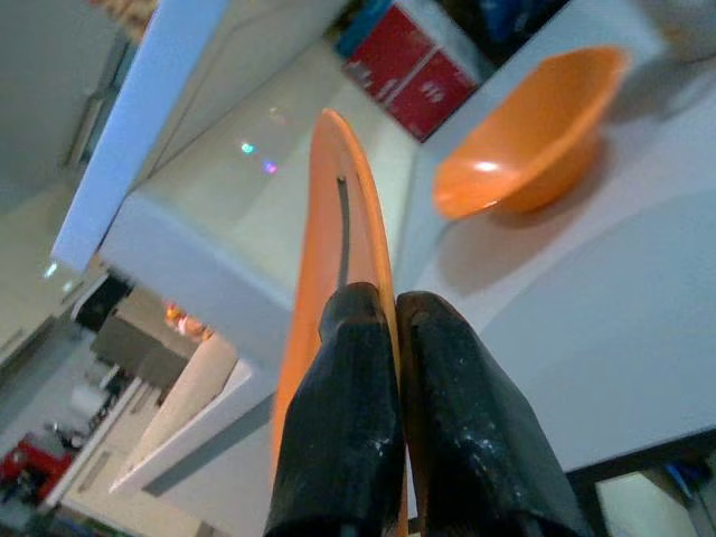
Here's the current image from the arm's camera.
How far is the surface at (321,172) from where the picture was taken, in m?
Roughly 0.213 metres.

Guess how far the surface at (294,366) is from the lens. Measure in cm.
It's roughly 25.8 centimetres from the lens.

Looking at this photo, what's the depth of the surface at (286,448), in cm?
I'd estimate 6.1 centimetres.

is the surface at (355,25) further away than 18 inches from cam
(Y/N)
Y

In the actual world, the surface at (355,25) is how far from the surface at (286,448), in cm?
They're about 92.9 centimetres apart.

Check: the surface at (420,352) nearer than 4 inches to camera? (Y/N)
Y

